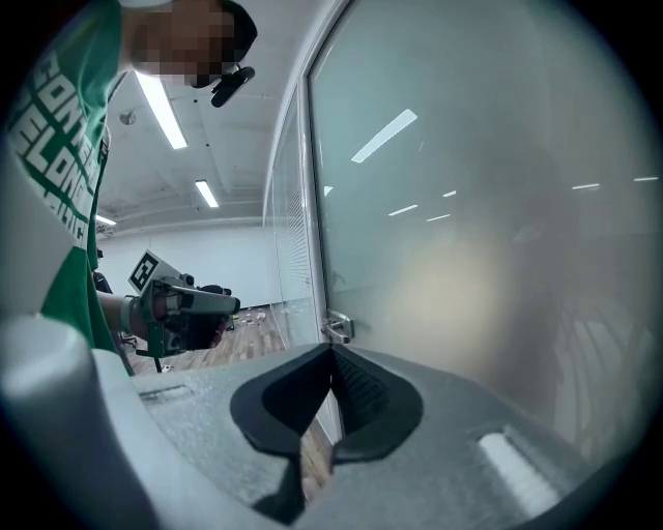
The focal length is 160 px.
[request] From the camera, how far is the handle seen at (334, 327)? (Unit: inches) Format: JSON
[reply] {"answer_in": 19.2}
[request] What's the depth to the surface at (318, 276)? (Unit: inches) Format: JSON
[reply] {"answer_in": 23.3}
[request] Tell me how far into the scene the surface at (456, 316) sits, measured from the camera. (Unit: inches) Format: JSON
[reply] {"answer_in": 7.4}
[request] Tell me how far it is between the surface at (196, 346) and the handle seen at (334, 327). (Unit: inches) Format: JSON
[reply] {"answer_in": 15.0}
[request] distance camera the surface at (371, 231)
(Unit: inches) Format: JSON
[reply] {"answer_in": 13.7}
